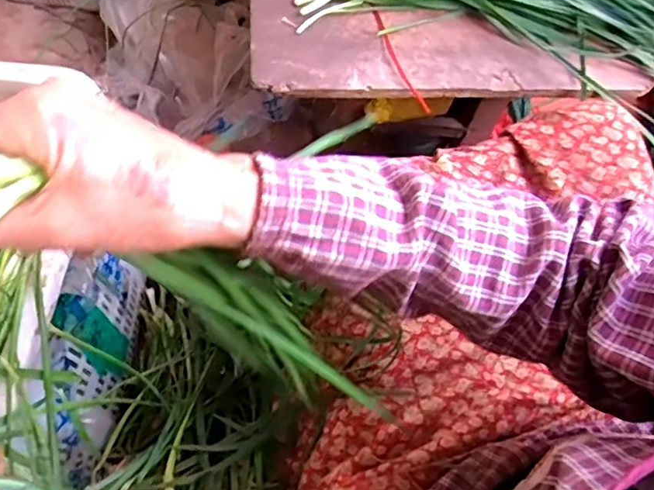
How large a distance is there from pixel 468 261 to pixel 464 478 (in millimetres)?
198

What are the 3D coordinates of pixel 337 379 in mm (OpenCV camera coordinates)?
(6, 77, 323)

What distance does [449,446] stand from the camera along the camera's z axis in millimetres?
426

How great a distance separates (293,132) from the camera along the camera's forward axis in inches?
41.54

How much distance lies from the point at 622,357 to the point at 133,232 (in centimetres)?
23.4

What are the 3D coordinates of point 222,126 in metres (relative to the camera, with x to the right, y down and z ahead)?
(-0.193, -0.219, 1.028)

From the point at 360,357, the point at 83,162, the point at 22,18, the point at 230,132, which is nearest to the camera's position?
the point at 83,162

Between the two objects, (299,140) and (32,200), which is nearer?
(32,200)

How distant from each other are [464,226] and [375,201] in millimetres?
54

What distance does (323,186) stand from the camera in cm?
25.4

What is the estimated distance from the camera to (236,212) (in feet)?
0.78

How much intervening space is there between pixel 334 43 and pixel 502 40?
0.20 meters

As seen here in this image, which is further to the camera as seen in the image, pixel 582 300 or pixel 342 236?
pixel 582 300

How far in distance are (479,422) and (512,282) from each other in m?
0.18

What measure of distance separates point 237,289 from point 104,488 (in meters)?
0.38

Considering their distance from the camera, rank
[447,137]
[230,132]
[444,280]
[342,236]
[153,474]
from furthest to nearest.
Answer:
1. [230,132]
2. [447,137]
3. [153,474]
4. [444,280]
5. [342,236]

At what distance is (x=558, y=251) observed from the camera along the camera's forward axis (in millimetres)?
291

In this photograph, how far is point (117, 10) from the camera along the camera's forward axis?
1.05 metres

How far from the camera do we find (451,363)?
0.47 meters

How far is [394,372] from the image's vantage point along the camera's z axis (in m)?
0.47

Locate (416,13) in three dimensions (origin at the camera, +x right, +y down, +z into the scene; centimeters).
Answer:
(10.4, -26.8, 64.0)

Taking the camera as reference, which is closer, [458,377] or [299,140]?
[458,377]

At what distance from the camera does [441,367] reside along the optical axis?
1.533 ft
